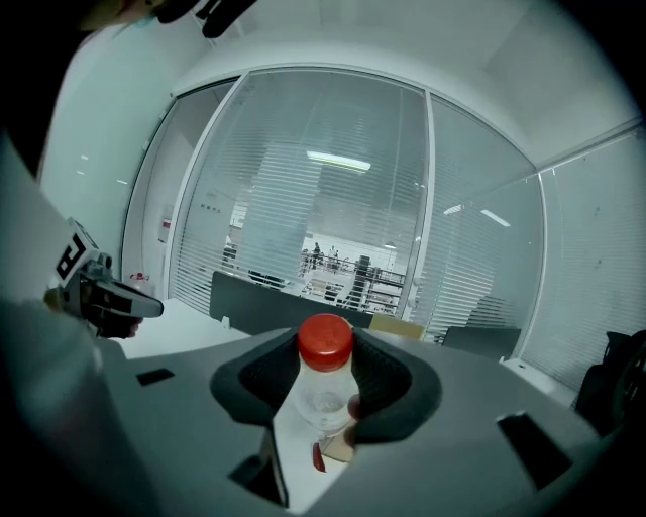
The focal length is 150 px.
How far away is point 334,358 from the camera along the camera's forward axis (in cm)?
9.1

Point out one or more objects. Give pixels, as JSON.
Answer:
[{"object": "bottle", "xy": [325, 384]}]

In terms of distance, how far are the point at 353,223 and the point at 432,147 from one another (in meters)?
0.584

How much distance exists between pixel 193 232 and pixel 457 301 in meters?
1.404

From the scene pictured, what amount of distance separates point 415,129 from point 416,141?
9.0 cm

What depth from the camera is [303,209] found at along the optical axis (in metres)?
0.653

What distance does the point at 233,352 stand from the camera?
2.29 inches

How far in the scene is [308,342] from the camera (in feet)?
0.309

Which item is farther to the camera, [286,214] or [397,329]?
[286,214]

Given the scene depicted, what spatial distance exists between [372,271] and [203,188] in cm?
97.6

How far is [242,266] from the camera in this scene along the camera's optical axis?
669 mm

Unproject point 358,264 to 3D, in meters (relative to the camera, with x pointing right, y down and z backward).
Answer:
(0.147, 0.046, -0.640)

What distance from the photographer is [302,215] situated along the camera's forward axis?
655 millimetres

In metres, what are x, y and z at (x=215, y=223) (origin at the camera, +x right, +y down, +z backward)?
(-0.555, -0.151, -0.672)

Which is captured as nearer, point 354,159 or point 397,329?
point 397,329

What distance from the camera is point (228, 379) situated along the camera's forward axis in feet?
0.127

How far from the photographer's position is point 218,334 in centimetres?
52.2

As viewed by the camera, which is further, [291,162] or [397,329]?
[291,162]
